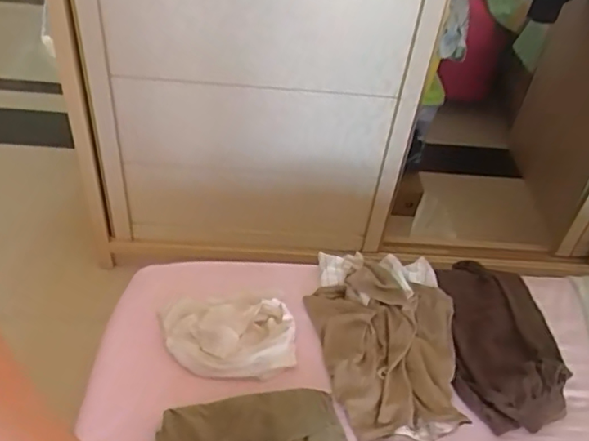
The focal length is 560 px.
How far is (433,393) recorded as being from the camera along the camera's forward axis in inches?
36.12

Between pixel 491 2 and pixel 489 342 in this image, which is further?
pixel 491 2

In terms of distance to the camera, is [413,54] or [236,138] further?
[236,138]

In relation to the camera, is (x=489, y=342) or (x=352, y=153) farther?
(x=352, y=153)

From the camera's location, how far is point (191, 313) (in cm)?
98.9

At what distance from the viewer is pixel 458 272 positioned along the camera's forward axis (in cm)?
118.4

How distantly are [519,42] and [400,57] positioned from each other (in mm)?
1238

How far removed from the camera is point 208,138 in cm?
141.9

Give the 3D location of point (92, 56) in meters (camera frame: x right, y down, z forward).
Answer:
(-0.439, -0.357, 1.219)

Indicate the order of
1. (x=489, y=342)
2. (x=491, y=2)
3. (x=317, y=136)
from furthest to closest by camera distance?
1. (x=491, y=2)
2. (x=317, y=136)
3. (x=489, y=342)

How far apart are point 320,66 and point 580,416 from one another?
884 millimetres

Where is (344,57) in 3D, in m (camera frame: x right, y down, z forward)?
(0.116, -0.375, 1.286)

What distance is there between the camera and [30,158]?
86.01 inches

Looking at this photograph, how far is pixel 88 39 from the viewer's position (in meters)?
1.194

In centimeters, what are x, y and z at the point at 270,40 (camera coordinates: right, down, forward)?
(-5.3, -39.5, 122.5)

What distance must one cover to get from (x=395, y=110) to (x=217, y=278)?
594 mm

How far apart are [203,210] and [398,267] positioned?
63.8cm

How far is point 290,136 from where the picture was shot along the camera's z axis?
1.428 meters

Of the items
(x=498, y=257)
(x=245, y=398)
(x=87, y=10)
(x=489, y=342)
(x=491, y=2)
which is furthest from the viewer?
(x=491, y=2)

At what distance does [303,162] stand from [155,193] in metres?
0.412

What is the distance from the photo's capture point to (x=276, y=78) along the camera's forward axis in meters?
1.299

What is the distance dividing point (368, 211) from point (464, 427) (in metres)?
0.757

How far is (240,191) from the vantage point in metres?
1.530
